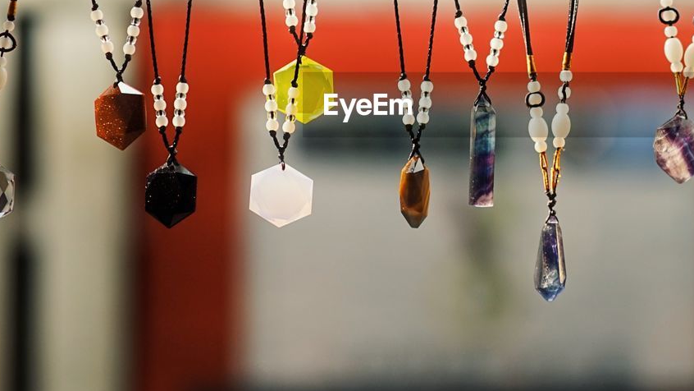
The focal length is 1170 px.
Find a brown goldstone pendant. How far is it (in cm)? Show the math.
Pixel: (414, 190)
Edges: (414, 227), (415, 155)
Span in pixels = √((415 - 414)² + (227 - 155)²) = 72 px
True span ≈ 2.9 cm
Distance = focal length · true span / span in pixels = 1170 · 2.9 / 72 = 47.1 cm
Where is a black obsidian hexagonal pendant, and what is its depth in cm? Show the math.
Pixel: (171, 193)
Edges: (167, 227), (175, 161)
Span in pixels = √((175 - 167)² + (227 - 161)²) = 66 px
True span ≈ 2.6 cm
Distance = focal length · true span / span in pixels = 1170 · 2.6 / 66 = 46.1 cm
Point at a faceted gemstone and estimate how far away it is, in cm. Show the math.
Pixel: (482, 152)
Edges: (480, 206), (485, 93)
Span in pixels = √((485 - 480)² + (206 - 93)²) = 113 px
True span ≈ 4.6 cm
Distance = focal length · true span / span in pixels = 1170 · 4.6 / 113 = 47.6 cm
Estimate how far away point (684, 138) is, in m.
0.461
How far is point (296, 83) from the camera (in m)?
0.476
